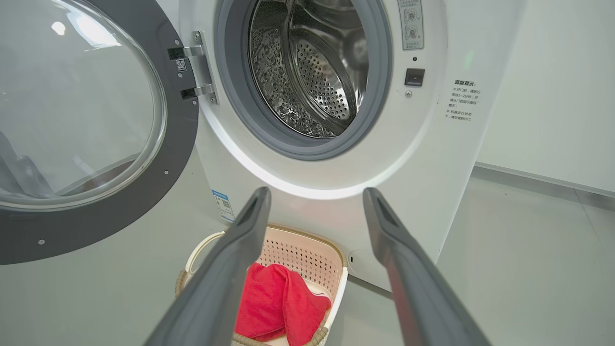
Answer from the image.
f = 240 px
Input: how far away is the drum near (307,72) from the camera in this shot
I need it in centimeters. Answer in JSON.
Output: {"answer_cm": 76.1}
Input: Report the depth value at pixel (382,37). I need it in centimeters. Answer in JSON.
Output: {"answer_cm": 29.1}
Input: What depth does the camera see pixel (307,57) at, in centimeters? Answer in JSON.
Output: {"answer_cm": 73.8}
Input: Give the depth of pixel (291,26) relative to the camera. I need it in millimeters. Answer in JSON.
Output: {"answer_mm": 700}
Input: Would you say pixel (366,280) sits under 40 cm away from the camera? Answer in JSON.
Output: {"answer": false}
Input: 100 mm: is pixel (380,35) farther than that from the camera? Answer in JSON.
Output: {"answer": true}
